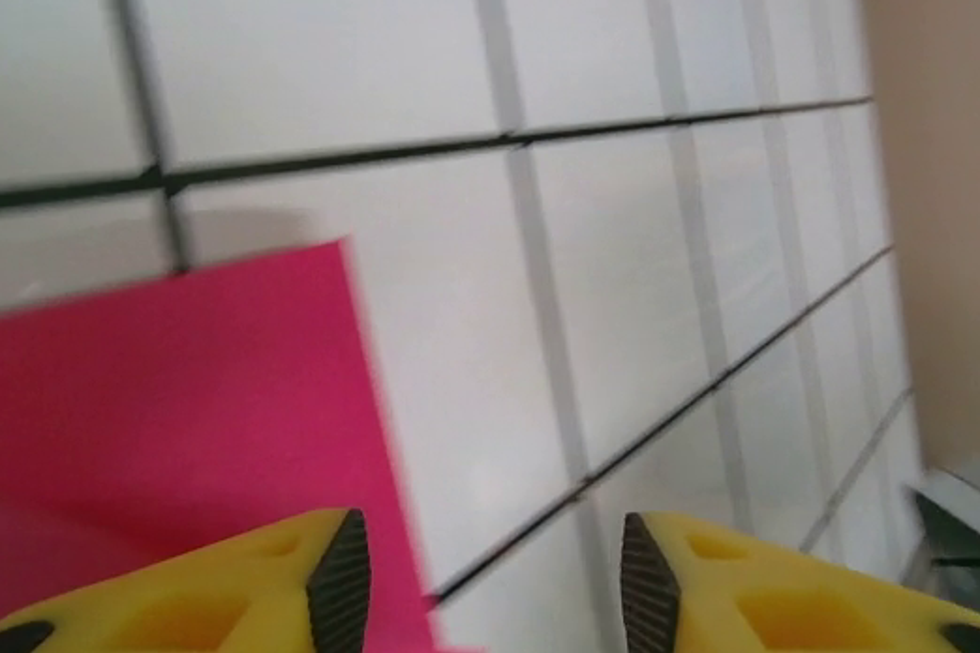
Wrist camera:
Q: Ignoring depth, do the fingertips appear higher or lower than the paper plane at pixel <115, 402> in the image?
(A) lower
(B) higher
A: A
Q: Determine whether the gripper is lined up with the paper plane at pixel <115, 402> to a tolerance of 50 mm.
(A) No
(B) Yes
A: A
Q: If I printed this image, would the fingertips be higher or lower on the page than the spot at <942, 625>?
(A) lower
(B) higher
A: B
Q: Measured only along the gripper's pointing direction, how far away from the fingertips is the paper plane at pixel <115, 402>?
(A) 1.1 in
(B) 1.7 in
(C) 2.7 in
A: A
